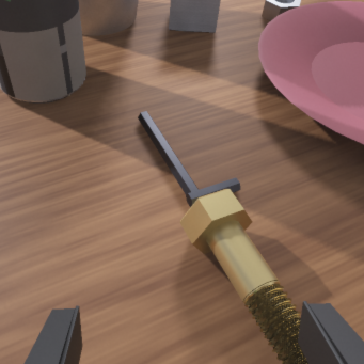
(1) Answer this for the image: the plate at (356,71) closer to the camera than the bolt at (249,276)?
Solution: No.
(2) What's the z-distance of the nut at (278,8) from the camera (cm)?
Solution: 30.5 cm.
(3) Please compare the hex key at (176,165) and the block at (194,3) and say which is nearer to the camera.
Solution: The hex key.
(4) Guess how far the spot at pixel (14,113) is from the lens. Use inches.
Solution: 8.7 in.
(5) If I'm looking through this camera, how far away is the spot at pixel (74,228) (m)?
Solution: 0.175 m.
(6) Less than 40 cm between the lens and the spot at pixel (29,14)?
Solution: Yes.
